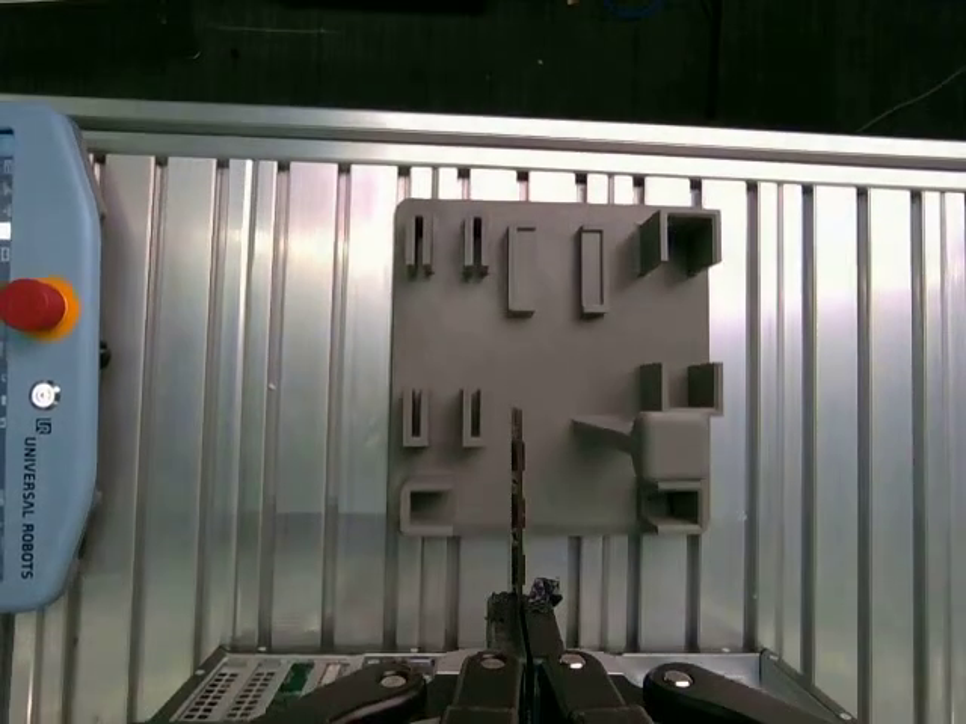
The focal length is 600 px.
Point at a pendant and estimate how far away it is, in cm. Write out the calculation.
Pixel: (53, 453)
Edges: (50, 109), (50, 602)
Apparent span = 602 - 109 = 493 px
Real span ~ 28.4 cm
Distance from the camera = focal length * real span / apparent span = 600 * 28.4 / 493 = 34.6 cm
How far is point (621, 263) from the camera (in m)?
0.393
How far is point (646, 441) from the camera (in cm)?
25.0
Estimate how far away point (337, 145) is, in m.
0.393
